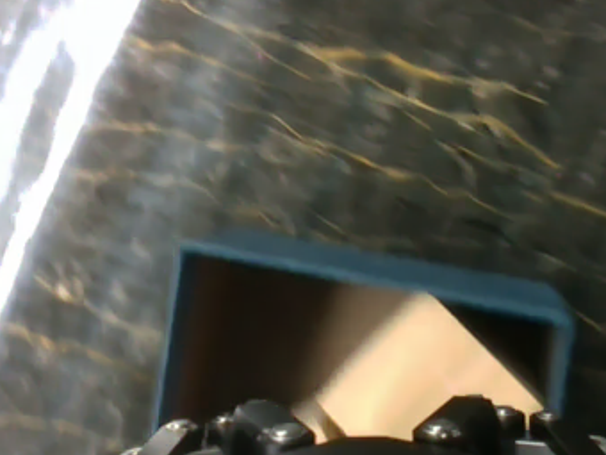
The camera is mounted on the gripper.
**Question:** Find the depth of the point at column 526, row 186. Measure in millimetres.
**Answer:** 340 mm

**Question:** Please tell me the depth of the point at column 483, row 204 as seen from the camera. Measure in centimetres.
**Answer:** 34.5 cm

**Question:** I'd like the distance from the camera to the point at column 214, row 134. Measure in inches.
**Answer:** 14.6 in

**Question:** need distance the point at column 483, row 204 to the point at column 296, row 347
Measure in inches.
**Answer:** 4.1 in

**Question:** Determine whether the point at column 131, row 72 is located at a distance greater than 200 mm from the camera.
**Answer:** Yes

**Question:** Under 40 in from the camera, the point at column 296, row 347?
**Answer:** Yes

